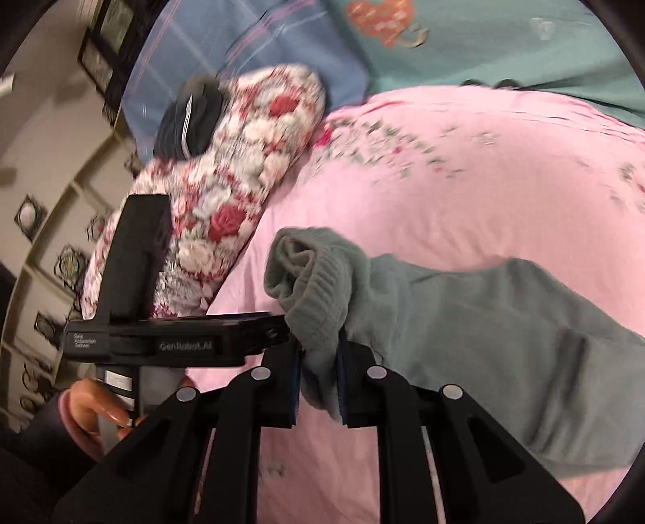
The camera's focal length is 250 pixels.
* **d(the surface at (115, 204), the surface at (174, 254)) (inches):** 70.4
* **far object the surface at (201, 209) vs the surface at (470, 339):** surface at (201, 209)
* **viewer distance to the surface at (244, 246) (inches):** 17.1
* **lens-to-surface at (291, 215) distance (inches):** 16.1
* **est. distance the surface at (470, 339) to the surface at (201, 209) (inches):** 16.3
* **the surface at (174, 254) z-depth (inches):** 13.7
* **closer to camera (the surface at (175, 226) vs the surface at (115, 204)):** surface at (175, 226)
